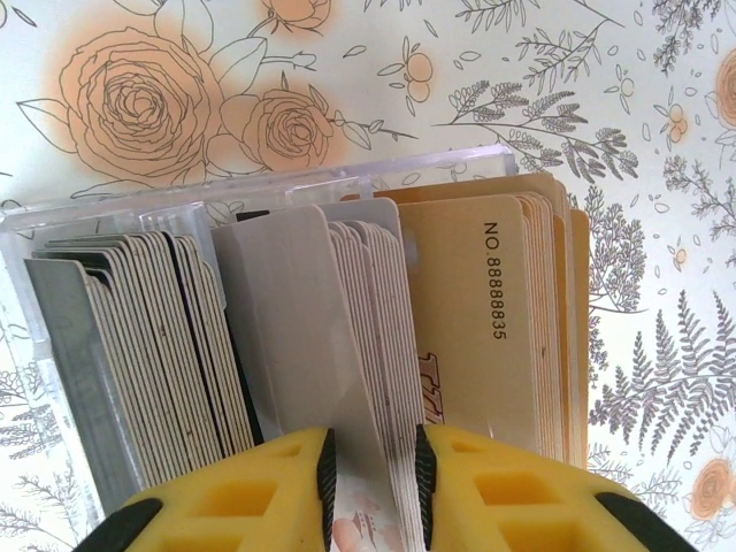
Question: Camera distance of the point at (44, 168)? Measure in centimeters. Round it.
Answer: 12 cm

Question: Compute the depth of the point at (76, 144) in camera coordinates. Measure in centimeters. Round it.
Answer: 12 cm

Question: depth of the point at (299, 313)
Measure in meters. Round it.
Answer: 0.09 m

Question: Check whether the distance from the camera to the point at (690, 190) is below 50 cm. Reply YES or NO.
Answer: YES

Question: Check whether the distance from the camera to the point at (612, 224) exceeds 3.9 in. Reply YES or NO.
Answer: YES

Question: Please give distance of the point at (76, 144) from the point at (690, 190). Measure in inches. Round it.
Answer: 11 in

